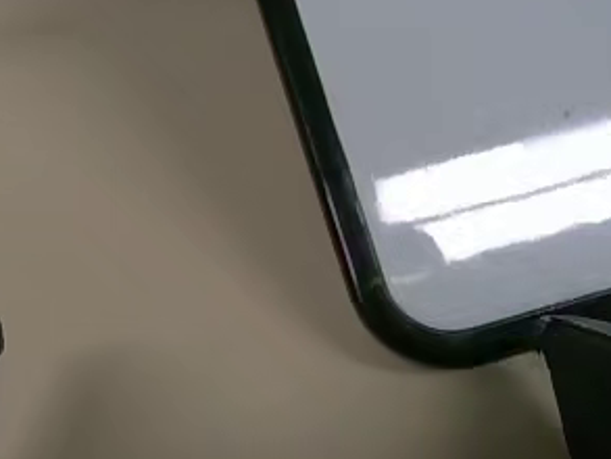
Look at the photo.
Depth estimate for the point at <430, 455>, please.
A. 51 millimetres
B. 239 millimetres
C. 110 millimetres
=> C. 110 millimetres
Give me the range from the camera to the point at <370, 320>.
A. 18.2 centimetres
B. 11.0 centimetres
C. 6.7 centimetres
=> B. 11.0 centimetres
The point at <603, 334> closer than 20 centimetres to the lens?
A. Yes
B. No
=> A. Yes
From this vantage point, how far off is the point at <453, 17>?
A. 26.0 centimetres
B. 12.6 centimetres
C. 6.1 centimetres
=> B. 12.6 centimetres
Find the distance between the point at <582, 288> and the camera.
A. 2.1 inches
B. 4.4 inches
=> B. 4.4 inches
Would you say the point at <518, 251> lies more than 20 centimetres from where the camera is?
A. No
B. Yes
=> A. No
